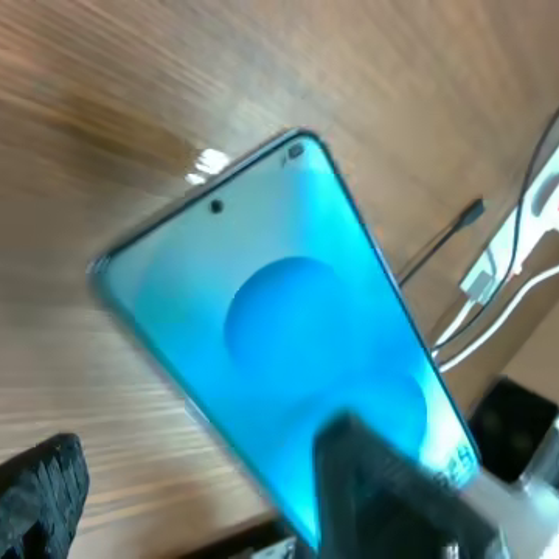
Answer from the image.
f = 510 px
- Relative to the hand, does the phone near x=249, y=288 fall on the left or right?
- Left, judging by the image.
- The phone near x=249, y=288: still ahead of the fingertips after they advance 5.9 centimeters in the direction they face?
- No
- For alignment with the phone near x=249, y=288, how much vertical motion in the tool frame does the gripper need? Give it in cm.
- Should be 1.3 centimeters up.
